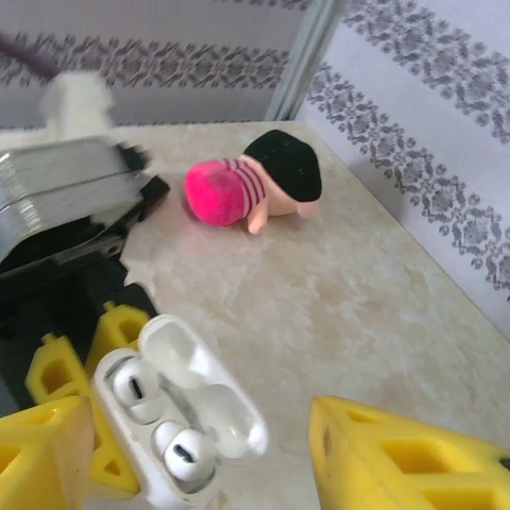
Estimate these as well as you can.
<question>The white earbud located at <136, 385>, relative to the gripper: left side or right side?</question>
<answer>Left, that's it.</answer>
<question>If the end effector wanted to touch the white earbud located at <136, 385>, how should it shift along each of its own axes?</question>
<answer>You'd move 0.9 inches left, 1.1 inches down and 1.6 inches forward.</answer>
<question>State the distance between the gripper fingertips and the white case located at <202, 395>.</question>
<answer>About 2.3 inches straight-line.</answer>
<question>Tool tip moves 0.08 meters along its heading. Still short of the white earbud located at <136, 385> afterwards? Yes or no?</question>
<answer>No.</answer>
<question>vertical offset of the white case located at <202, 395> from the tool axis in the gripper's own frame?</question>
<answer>The up/down move of the end effector in its own frame that lines it up with the white case located at <202, 395> is 1.5 inches down.</answer>
